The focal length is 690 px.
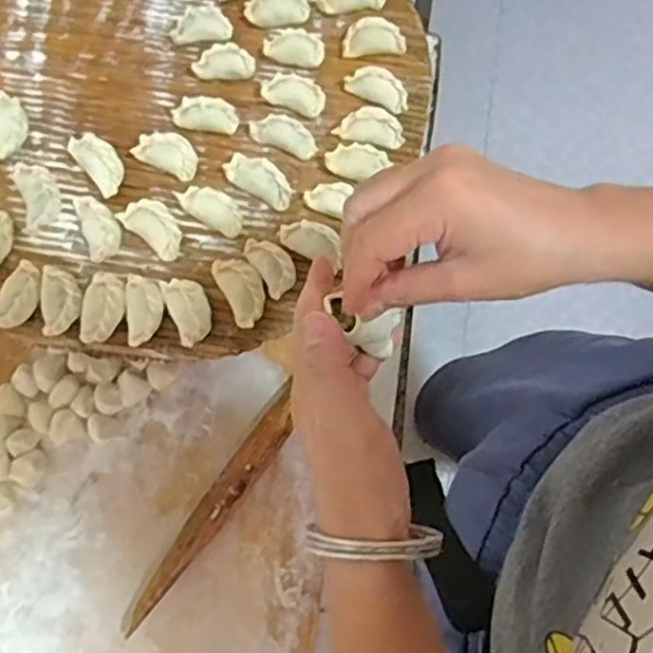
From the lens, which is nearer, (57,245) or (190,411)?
(57,245)

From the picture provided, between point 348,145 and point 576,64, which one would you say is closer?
point 348,145

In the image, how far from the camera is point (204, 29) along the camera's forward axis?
603 millimetres

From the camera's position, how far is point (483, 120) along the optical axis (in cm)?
148.7

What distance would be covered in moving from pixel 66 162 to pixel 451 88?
42.57 inches

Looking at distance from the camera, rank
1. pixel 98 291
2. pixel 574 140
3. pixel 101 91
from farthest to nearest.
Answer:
pixel 574 140 → pixel 101 91 → pixel 98 291

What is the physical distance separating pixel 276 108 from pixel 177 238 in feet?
0.475

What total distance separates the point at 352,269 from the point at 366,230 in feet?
0.063

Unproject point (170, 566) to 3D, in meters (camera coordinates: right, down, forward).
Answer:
(-0.134, 0.206, 0.612)

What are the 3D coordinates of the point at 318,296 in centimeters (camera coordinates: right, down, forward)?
(-0.4, -1.5, 34.2)

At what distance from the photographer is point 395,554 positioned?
29.3 cm

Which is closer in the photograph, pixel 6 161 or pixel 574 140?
pixel 6 161

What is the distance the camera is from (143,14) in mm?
625

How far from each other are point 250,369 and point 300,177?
0.603 ft

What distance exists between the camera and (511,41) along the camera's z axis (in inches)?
58.09

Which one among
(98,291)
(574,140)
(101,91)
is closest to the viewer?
(98,291)

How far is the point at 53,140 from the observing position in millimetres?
605

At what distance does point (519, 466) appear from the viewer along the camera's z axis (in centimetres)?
46.0

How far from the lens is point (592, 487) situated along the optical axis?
0.369m

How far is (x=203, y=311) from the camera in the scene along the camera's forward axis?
55.2cm

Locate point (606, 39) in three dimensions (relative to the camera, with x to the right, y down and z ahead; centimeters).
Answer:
(63.2, -64.8, 151.1)

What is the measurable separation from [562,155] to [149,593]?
1.242 m

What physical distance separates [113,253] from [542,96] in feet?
3.913
